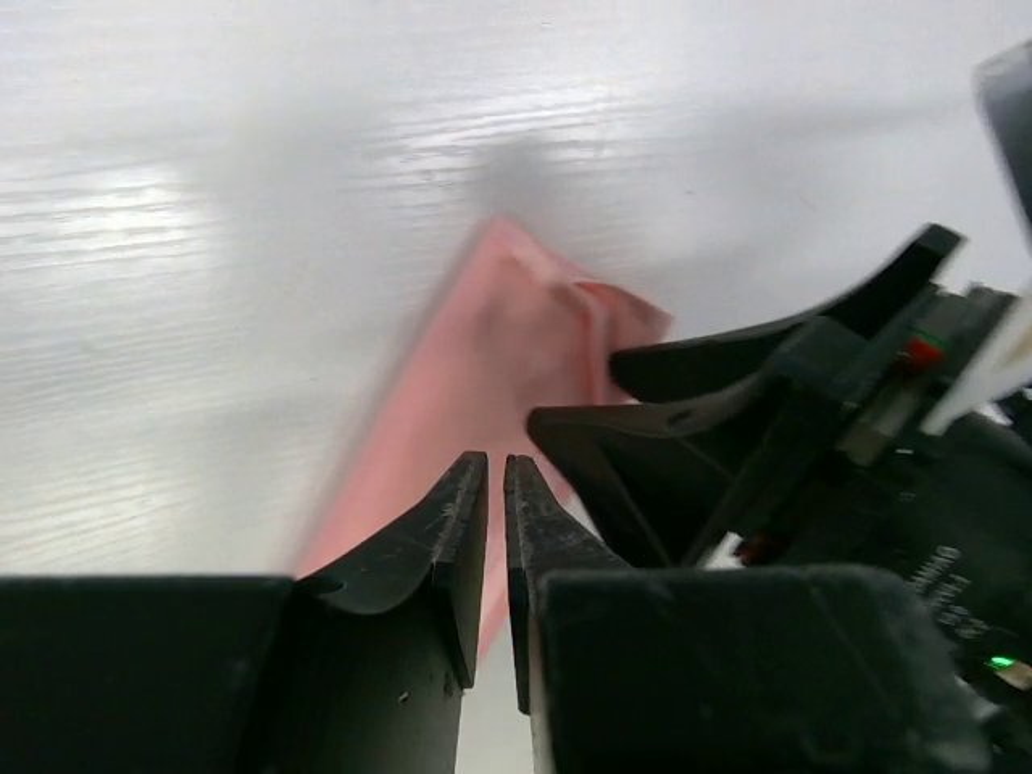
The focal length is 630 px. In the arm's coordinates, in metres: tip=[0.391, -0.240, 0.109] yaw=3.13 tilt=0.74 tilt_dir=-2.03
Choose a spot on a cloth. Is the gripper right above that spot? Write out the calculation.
Cloth: at (521, 337)
Going straight down, the gripper lands at: (412, 385)
Error right in the image ≈ 0.044 m
Error up in the image ≈ 0.016 m
Image right, in the arm's axes = (cos(yaw), sin(yaw)) = (cos(3.13), sin(3.13)) = (-1.000, 0.012)
Image up, in the arm's axes = (-sin(yaw), cos(yaw)) = (-0.012, -1.000)
Move = error right · image right + error up · image up = 0.044 · (-1.000, 0.012) + 0.016 · (-0.012, -1.000) = (-0.044, -0.015) m
New position = tip + move = (0.391, -0.240) + (-0.044, -0.015) = (0.347, -0.255) m
Length of the move = √((-0.044)² + (-0.015)²) = 0.046 m
Lined up (within 0.02 m)? 0.046 ≥ 0.02, so no
